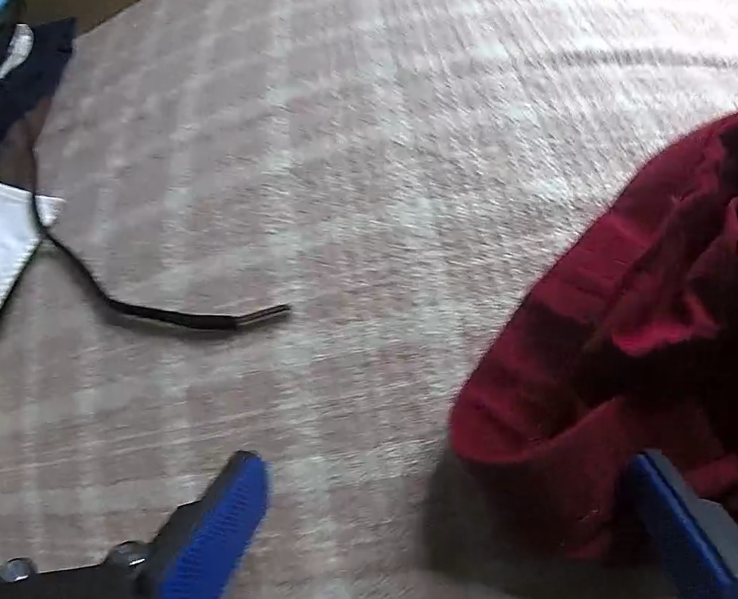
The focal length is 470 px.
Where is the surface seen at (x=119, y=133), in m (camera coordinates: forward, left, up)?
(0.223, 0.143, 0.091)

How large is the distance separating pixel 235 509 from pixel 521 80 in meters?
0.185

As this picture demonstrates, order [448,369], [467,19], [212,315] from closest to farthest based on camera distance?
[448,369] → [212,315] → [467,19]

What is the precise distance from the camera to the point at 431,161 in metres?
0.167

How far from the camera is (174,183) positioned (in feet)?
0.640

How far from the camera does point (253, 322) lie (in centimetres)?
16.0

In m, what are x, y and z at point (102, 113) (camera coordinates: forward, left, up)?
(0.239, 0.169, 0.113)

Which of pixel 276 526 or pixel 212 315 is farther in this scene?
pixel 212 315

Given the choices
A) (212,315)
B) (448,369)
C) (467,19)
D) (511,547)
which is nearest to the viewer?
(511,547)

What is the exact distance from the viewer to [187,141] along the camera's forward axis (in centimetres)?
20.4

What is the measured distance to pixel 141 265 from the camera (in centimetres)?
18.3

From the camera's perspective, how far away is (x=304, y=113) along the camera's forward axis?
0.629 ft

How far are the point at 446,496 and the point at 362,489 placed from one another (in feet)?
0.083

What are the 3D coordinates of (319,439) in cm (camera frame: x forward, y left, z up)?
(14.1, 1.6, -4.3)

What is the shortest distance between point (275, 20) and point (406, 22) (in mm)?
79

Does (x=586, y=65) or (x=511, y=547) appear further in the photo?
(x=586, y=65)

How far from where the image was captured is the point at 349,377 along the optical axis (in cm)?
14.6

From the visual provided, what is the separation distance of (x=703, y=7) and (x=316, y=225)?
0.804ft

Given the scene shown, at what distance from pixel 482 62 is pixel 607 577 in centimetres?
20.3

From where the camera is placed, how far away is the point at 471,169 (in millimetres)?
163

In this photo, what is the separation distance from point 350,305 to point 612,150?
0.113 m

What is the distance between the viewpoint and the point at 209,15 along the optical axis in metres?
0.250

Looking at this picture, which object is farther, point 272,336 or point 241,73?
point 241,73
